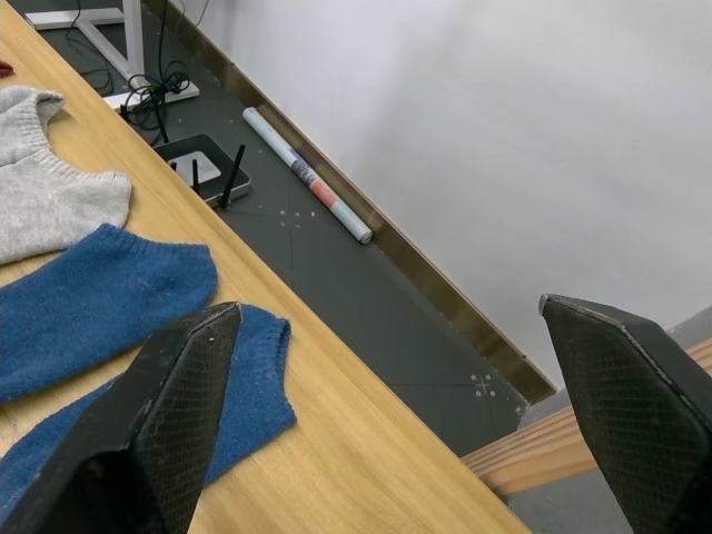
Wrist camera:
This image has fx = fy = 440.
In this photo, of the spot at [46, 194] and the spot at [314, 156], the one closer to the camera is the spot at [46, 194].
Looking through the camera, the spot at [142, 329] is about 10.7 inches away.
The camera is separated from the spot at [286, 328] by 11.9 inches.
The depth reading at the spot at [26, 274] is 10.9 inches.
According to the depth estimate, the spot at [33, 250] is 11.1 inches from the camera.
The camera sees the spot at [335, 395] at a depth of 11.4 inches.
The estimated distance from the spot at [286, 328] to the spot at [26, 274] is 6.7 inches.
